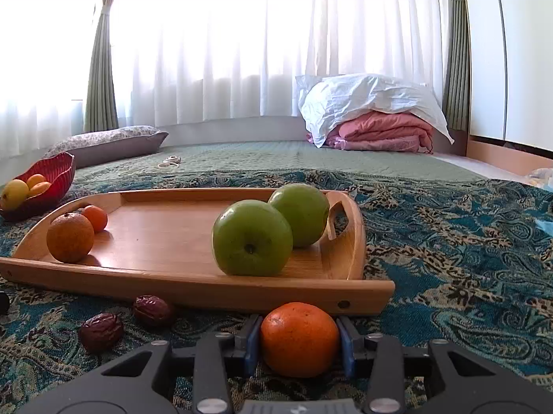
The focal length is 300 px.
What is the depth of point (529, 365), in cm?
12.9
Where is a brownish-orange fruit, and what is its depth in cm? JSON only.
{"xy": [70, 232], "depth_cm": 21.1}
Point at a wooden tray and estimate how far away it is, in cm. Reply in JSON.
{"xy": [154, 245], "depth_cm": 27.2}
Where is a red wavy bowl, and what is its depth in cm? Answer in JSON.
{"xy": [57, 168], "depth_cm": 51.3}
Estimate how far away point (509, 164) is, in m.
1.10
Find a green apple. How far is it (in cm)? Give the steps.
Position in the image: (251, 240)
Endpoints: (211, 237), (292, 237)
Size in the image = 292 − 211 = 81 px
Physical size ≈ 5.5 cm
Distance from the camera = focal length × physical size / size in the image = 300 × 5.5 / 81 = 20.4 cm
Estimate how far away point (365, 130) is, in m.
1.26
